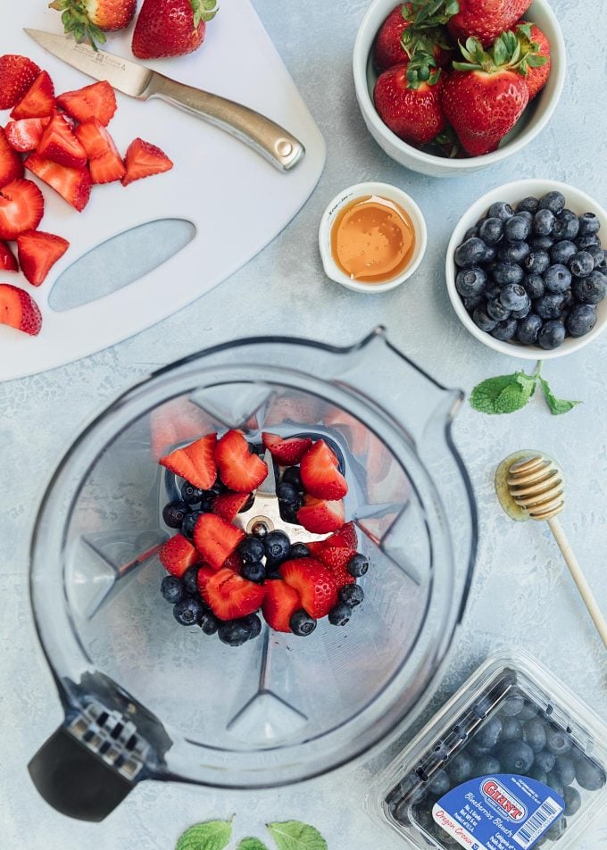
Measure longest side of the paring knife @ [178, 96]. Answer: close to 17.5 centimetres
For my lab report, what is the width of the black blender handle grip @ [77, 779]? Answer: About 3.3 centimetres, judging by the image.
Does the strawberry @ [410, 105] have a width larger than 1.8 centimetres? Answer: yes
Tell me the width of the white ceramic bowl @ [336, 212] in the real world. Answer: I'd estimate 6.5 centimetres.
Judging by the image, how wide do you think the small white bowl of honey @ [371, 237] is? Answer: 6.4 centimetres wide.
